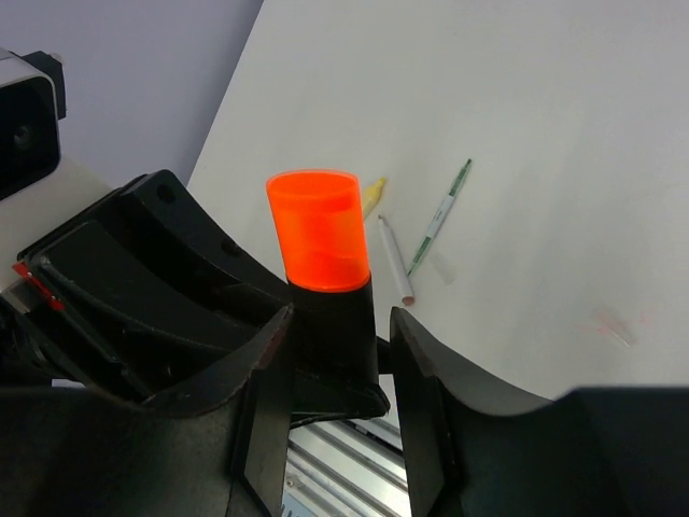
1. What is the depth value of the point at (340, 366)? In meters, please.
0.147 m
2. Of the point at (263, 298) and the point at (320, 125), which sits deeper in the scene?
the point at (320, 125)
3. Estimate the depth separation of the point at (394, 297) relative to the point at (638, 281). In meters, please.
0.111 m
4. Compute the depth of the point at (654, 163) in camera coordinates. In meters, please.
0.353 m
